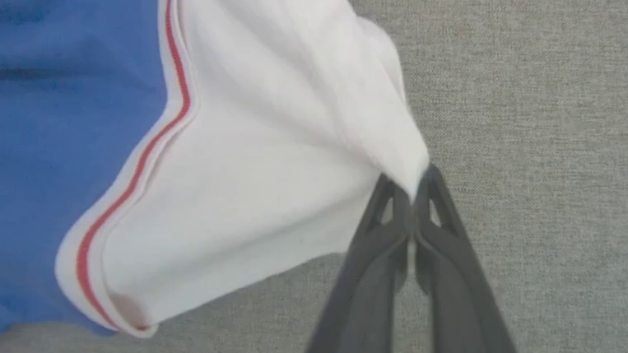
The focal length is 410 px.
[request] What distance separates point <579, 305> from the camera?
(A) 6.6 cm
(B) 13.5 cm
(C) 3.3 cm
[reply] (B) 13.5 cm
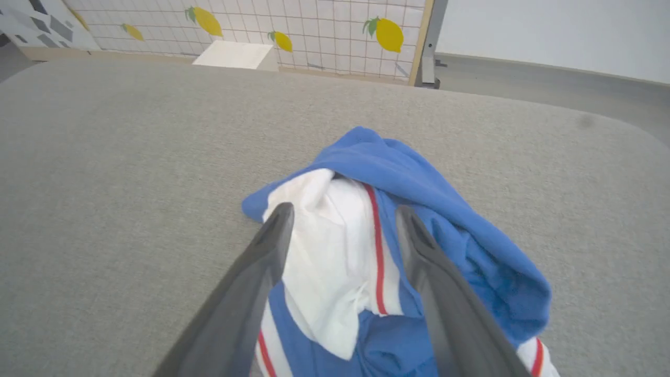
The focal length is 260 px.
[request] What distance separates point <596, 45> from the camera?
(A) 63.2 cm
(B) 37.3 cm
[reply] (A) 63.2 cm
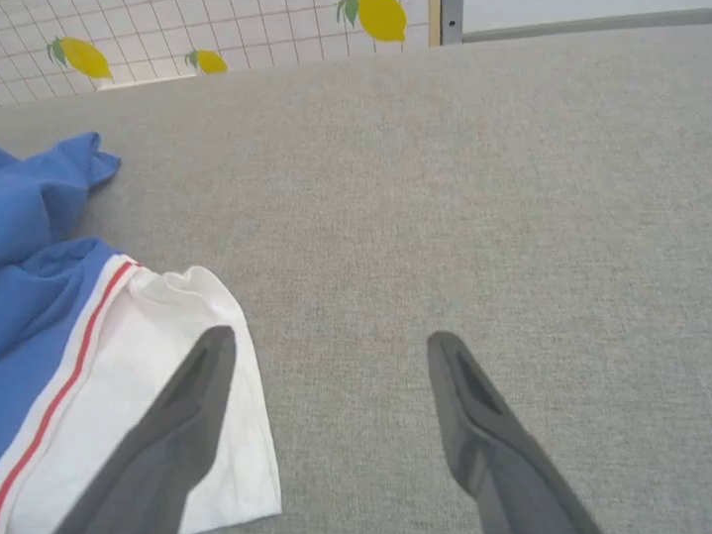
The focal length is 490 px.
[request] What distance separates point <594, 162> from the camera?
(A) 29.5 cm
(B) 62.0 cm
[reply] (A) 29.5 cm
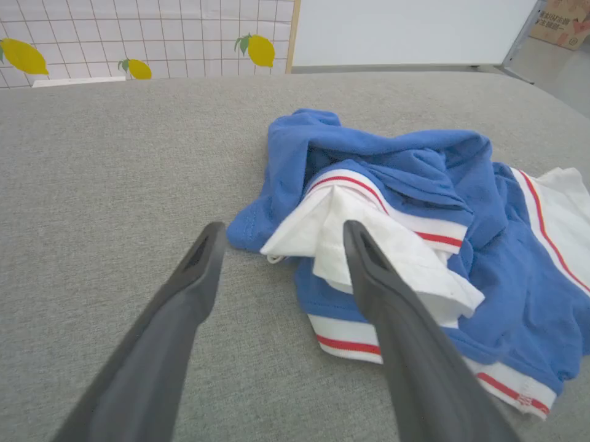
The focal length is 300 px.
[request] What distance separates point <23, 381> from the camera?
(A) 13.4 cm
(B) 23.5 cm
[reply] (A) 13.4 cm
